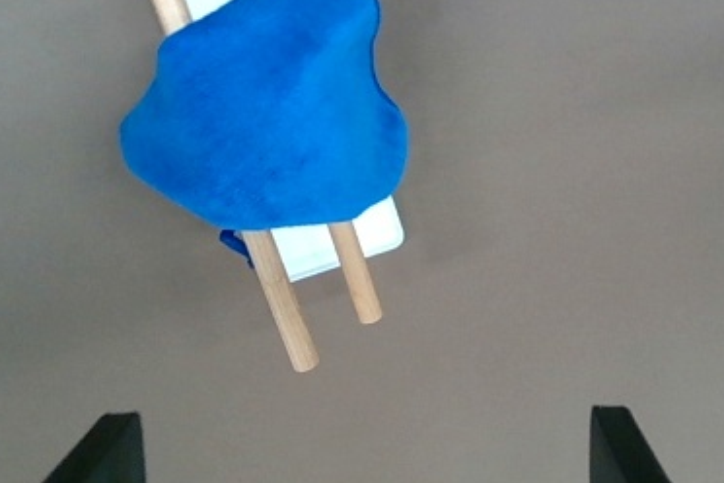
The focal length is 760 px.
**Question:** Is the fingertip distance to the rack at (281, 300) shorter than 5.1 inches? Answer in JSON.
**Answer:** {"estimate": false}

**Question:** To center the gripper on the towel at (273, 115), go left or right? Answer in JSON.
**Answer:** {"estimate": "left"}

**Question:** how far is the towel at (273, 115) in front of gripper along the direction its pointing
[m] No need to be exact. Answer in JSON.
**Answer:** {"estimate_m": 0.22}

